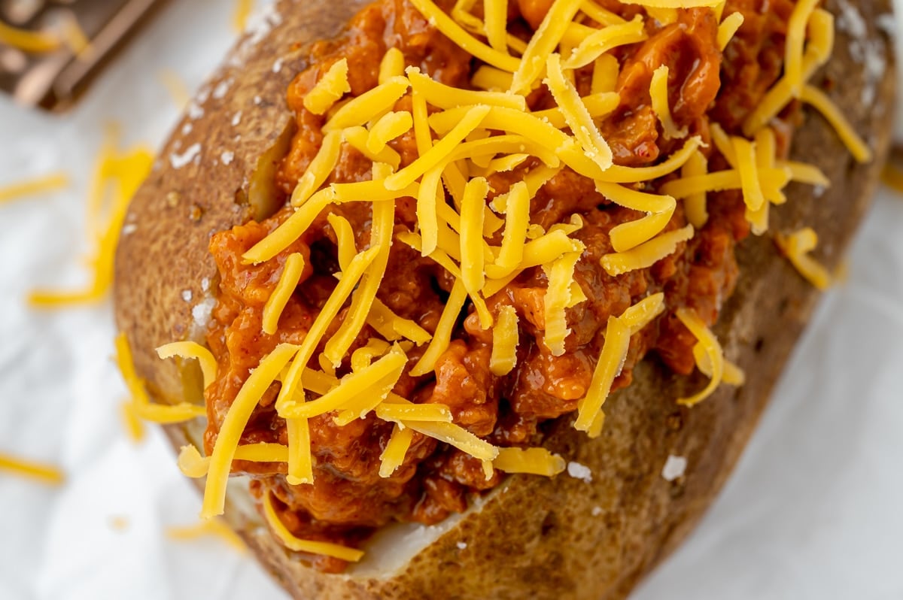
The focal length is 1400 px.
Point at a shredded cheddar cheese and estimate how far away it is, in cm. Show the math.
Position in the image: (238, 427)
Opposite edges: (200, 515), (280, 343)
Size in the image = sqrt((280 - 200)^2 + (515 - 343)^2) = 190 px
Physical size: about 2.5 cm
Distance = focal length * physical size / size in the image = 1400 * 2.5 / 190 = 18.4 cm
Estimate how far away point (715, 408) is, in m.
0.225
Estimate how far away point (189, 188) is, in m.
0.216
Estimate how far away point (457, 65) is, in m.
0.208
